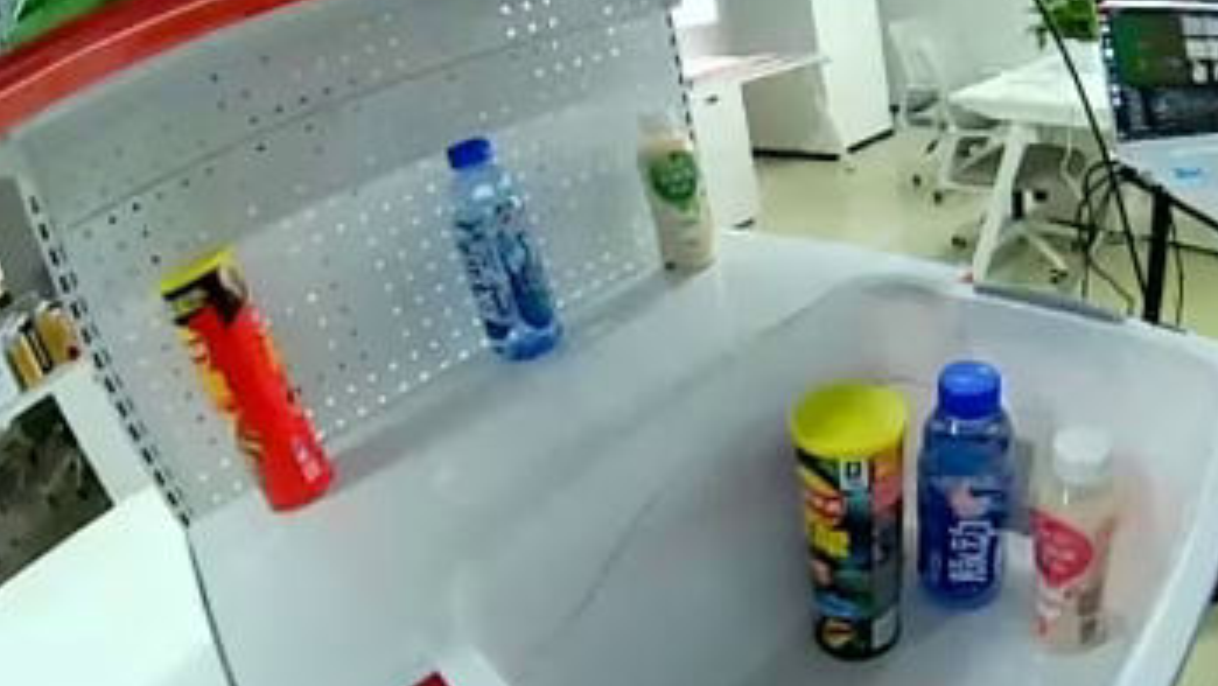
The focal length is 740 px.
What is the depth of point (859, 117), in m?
4.51
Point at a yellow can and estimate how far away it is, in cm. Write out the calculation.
Position in the image: (855, 523)
Opposite edges: (806, 521), (901, 521)
Size in pixels = 901 - 806 = 95 px
Physical size ≈ 6.0 cm
Depth = focal length · physical size / size in pixels = 740 · 6.0 / 95 = 46.7 cm
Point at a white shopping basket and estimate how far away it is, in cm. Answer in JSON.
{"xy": [628, 575], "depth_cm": 42.5}
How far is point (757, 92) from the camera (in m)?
4.54
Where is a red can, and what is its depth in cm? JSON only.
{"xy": [243, 383], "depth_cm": 46.8}
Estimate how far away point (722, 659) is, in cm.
49.5
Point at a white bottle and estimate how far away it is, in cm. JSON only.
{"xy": [677, 197], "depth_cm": 75.1}
